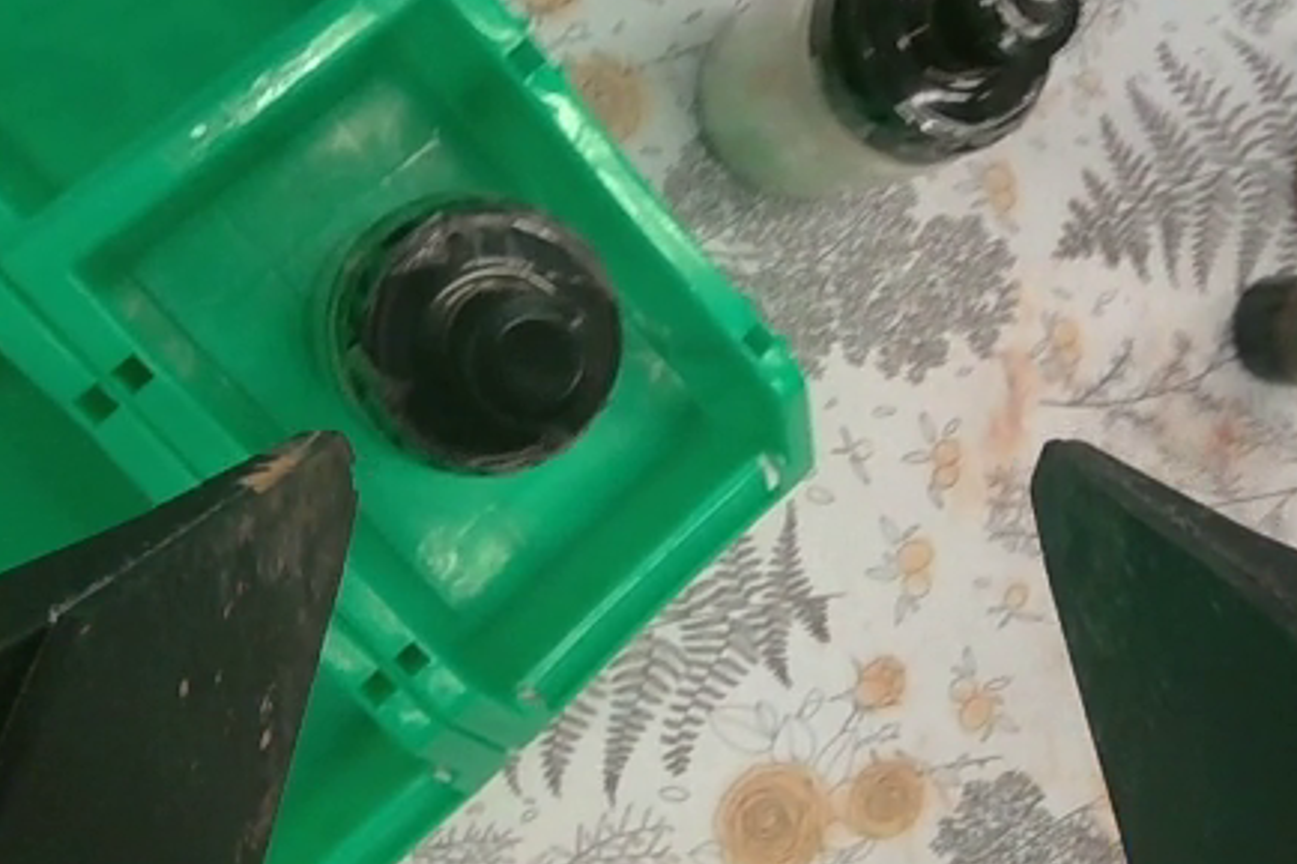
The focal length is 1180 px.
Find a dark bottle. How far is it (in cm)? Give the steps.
Pixel: (470, 309)
Edge pixels: (475, 204), (475, 470)
Size in pixels = 470 - 204 = 266 px
Physical size ≈ 5.4 cm
Distance = focal length * physical size / size in pixels = 1180 * 5.4 / 266 = 24.0 cm
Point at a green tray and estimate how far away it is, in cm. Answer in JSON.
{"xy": [106, 79], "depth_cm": 32.0}
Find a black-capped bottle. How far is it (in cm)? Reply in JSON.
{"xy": [901, 58], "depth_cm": 26.8}
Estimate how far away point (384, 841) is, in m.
0.30
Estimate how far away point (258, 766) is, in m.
0.12
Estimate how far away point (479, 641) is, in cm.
33.6
